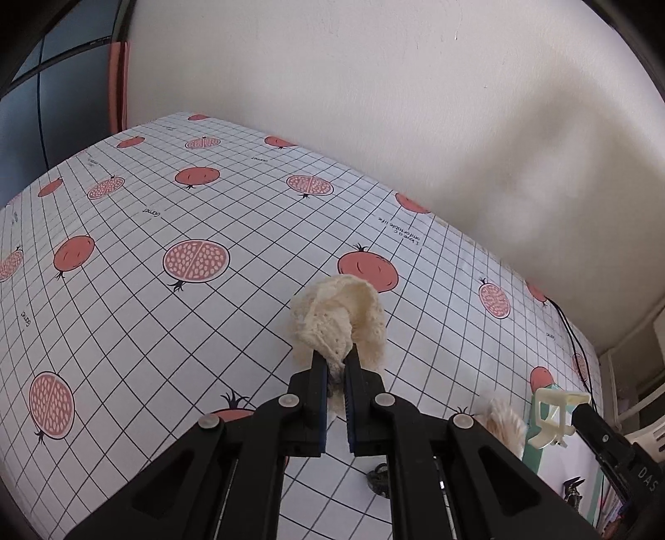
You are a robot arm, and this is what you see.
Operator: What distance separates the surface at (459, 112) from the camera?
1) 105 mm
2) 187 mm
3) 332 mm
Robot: 3) 332 mm
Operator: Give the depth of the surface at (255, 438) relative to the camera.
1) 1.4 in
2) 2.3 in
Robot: 2) 2.3 in
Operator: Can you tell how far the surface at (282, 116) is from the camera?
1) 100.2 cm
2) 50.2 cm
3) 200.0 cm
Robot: 2) 50.2 cm
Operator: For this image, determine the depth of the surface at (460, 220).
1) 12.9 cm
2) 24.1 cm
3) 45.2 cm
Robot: 3) 45.2 cm
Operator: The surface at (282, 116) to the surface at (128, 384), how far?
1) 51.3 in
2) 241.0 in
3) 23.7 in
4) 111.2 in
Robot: 3) 23.7 in
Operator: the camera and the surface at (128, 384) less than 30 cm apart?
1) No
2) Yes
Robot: 2) Yes
